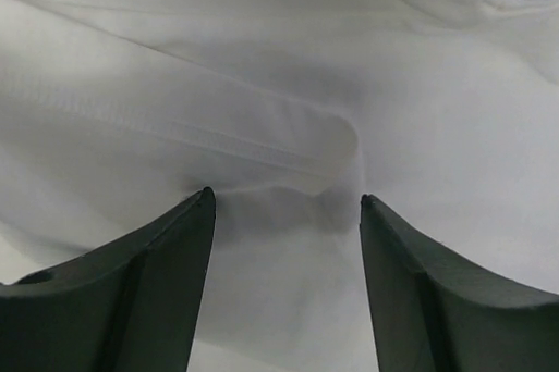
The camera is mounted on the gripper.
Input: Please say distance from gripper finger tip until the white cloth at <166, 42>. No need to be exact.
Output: ~66 mm
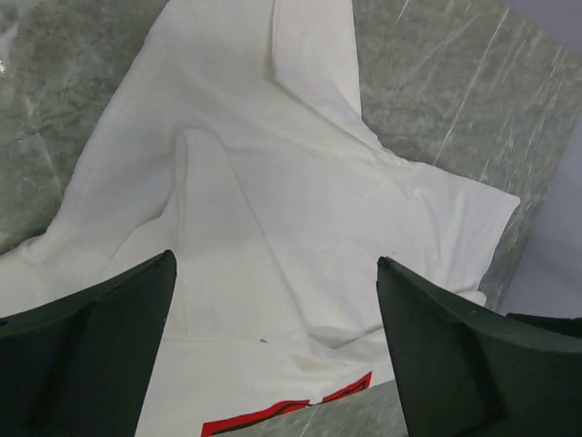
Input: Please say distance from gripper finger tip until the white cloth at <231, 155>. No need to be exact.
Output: ~152 mm
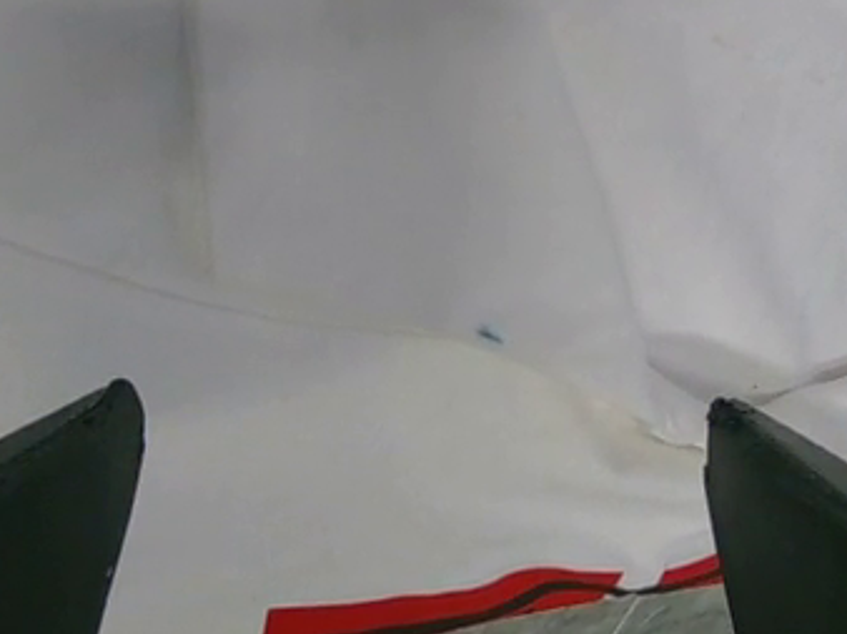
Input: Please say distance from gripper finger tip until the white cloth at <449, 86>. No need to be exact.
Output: ~118 mm
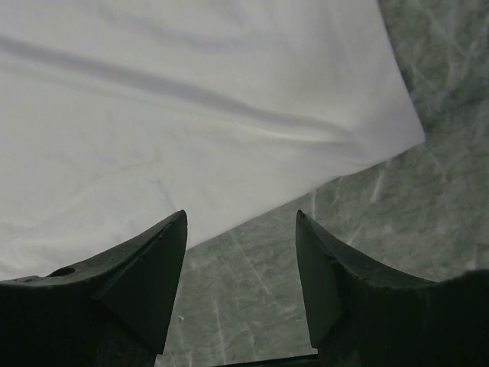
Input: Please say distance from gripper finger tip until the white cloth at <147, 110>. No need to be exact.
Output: ~152 mm
